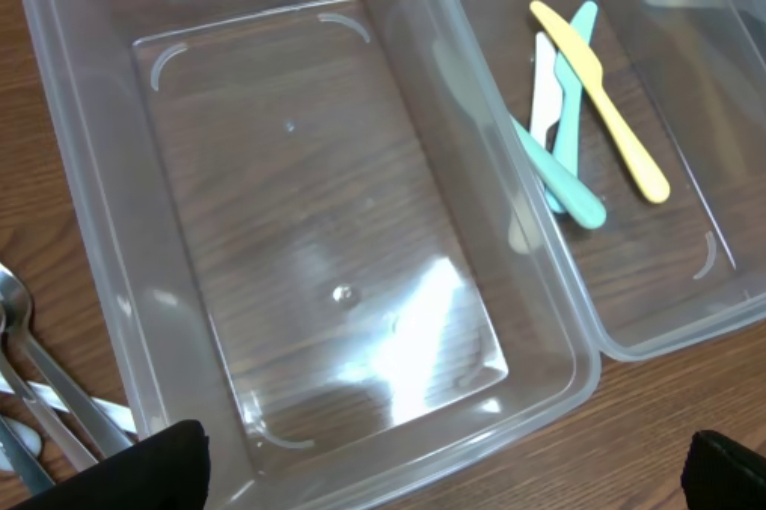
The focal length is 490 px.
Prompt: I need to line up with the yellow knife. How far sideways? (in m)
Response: Right 0.136 meters

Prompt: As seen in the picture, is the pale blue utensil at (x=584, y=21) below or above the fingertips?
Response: Above

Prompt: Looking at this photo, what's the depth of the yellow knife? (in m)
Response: About 0.343 meters

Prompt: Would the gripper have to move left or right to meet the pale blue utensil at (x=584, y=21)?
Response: Right

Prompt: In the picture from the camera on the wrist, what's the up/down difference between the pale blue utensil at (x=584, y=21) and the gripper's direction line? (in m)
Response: Up 0.081 meters

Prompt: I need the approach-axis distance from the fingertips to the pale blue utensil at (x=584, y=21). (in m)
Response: About 0.344 meters

